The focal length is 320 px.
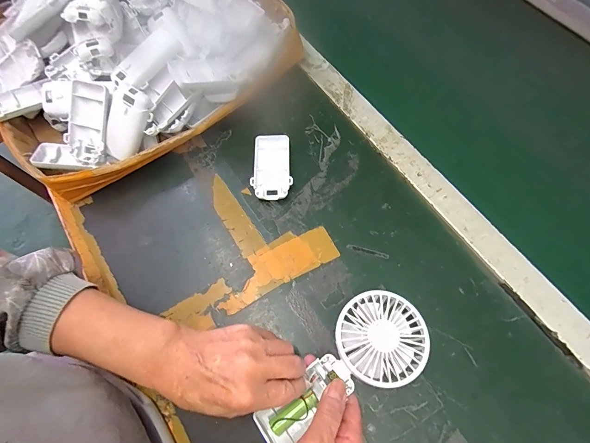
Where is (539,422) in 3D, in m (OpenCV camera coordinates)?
(0.244, 0.200, 0.319)

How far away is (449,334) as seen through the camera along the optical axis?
13.80 inches

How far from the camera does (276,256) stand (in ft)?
1.27

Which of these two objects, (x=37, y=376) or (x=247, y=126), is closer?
(x=37, y=376)

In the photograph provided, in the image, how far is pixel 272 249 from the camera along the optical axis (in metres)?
0.39

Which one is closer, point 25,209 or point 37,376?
point 37,376

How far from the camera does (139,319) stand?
0.28m

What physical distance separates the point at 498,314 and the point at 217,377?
0.30 meters

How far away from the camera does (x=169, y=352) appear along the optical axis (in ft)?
0.89

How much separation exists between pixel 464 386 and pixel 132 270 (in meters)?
0.39

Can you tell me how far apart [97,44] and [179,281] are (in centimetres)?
30.8

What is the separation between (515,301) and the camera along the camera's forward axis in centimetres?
35.9

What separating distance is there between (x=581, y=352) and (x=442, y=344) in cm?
13.9

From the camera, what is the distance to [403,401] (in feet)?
1.07

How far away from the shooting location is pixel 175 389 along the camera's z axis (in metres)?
0.26

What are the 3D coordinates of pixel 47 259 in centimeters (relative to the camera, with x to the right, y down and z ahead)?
(-22.4, 3.4, 28.9)

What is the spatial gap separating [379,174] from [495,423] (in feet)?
0.98

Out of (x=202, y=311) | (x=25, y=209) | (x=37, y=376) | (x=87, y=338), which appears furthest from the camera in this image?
(x=25, y=209)

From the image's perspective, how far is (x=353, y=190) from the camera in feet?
1.38

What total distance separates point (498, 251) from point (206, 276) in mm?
345

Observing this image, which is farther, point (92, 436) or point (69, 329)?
point (69, 329)

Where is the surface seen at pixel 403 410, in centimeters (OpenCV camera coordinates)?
(10.9, 19.1, 32.3)

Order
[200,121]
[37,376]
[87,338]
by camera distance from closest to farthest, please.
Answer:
[37,376] → [87,338] → [200,121]
